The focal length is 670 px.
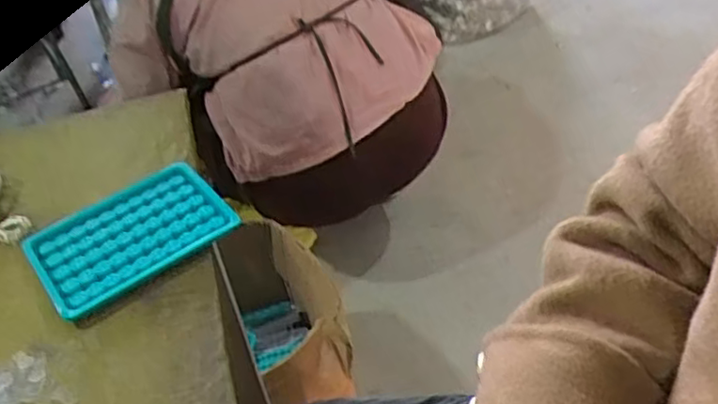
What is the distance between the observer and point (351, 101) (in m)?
1.073

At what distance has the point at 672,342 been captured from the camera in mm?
270

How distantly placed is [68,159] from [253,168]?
22.04 inches

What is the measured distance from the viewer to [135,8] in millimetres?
1011

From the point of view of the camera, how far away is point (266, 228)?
43.82 inches

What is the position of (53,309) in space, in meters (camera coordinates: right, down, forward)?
(-0.192, 0.068, 0.422)

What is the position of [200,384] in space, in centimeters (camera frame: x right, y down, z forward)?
(-9.0, 10.4, 38.2)

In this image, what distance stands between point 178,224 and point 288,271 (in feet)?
2.081

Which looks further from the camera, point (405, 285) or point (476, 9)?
point (476, 9)

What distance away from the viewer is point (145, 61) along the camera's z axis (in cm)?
110.9

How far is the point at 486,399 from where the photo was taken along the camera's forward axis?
0.867ft

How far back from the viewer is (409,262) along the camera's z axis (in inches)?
54.16

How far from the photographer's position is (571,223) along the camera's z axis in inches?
12.56

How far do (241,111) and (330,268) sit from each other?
435 millimetres

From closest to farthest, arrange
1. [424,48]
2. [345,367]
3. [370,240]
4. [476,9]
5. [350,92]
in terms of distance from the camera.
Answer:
1. [345,367]
2. [350,92]
3. [424,48]
4. [370,240]
5. [476,9]

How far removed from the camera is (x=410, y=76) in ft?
3.752

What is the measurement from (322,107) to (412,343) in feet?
1.643

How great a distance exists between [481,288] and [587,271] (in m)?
1.073

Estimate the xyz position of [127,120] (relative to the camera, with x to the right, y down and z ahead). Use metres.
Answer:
(-0.201, -0.071, 0.581)

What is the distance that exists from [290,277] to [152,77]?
414 millimetres

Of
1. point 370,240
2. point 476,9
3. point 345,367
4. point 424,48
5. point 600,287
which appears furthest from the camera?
point 476,9

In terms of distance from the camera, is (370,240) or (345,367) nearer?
(345,367)

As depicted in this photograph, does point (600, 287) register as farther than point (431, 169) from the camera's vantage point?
No
